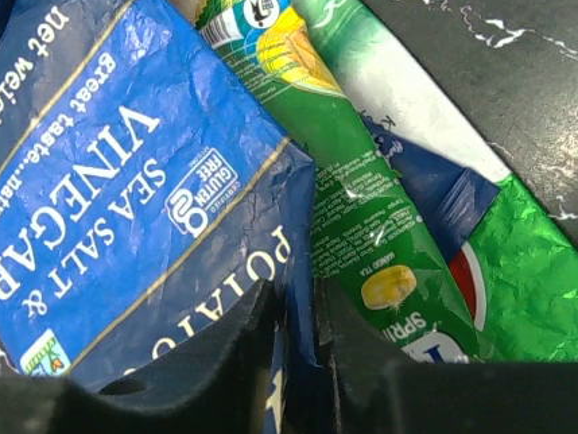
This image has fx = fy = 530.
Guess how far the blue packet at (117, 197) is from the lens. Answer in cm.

I'd estimate 17.2 centimeters.

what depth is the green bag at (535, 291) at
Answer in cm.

Depth: 15.1 centimeters.

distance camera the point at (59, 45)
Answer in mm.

Maybe 171 millimeters.

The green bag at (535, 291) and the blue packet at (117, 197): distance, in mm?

Around 132 millimeters.

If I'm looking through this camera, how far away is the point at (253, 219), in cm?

It's about 15.0 centimeters away.

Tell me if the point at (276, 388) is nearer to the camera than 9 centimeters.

no

